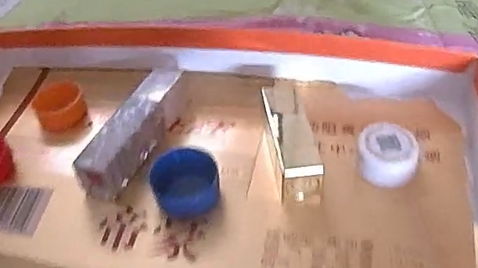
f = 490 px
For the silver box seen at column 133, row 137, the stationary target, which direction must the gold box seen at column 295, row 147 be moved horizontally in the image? left
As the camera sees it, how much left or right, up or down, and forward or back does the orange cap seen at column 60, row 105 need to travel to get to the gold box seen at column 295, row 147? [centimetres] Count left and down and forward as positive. -12.3, 2.9, -6.4
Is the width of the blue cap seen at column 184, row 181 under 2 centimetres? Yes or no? No.
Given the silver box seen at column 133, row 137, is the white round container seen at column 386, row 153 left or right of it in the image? right
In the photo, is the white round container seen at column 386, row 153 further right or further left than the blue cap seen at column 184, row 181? right
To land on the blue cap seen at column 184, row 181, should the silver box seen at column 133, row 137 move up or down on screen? down
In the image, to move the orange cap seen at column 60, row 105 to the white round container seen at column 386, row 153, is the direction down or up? down
